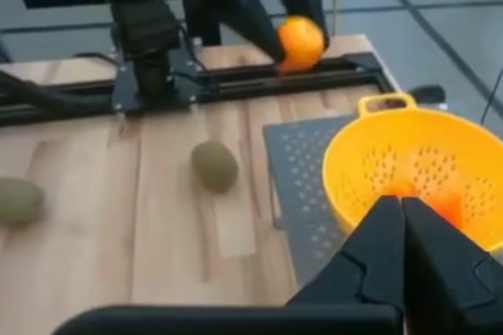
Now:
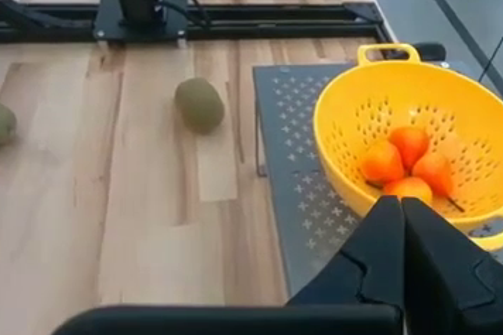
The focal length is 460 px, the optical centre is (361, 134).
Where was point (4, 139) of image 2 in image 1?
[34, 215]
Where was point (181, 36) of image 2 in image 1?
[193, 101]
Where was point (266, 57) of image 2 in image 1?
[274, 114]
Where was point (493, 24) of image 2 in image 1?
[492, 57]
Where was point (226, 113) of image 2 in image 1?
[241, 172]
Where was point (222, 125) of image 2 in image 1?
[237, 183]
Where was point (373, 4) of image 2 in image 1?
[372, 53]
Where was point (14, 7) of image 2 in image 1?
[38, 90]
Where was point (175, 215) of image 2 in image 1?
[199, 273]
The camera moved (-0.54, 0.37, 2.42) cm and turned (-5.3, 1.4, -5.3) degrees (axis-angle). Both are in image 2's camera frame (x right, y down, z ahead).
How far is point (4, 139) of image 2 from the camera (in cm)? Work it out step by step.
In image 1: (34, 215)
Lens distortion: too large to triangulate
Depth ≈ 50.6 cm
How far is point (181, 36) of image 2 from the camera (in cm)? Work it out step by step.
In image 1: (193, 101)
Lens distortion: small
Corrected for the turn = (193, 101) rotated by (5.3, -1.4, 5.3) degrees = (184, 41)
Shift in y = 41 - 36 = 5 px, too small to triangulate
Depth ≈ 68.2 cm
